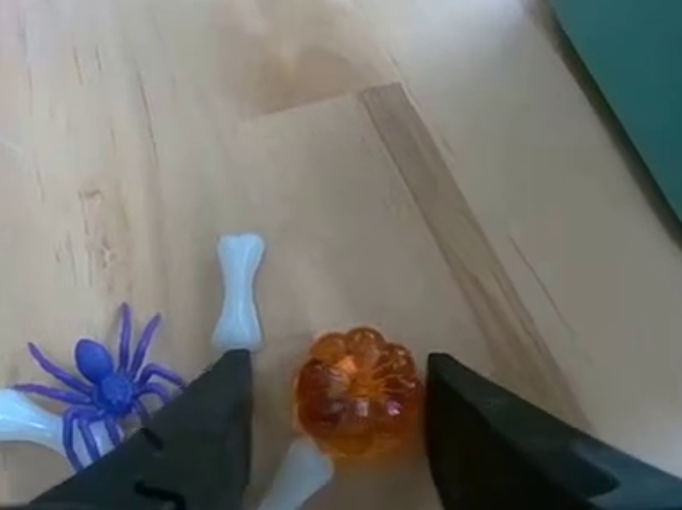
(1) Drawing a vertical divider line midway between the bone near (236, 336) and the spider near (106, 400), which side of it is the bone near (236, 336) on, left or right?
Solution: right
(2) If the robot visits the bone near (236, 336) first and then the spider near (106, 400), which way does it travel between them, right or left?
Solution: left
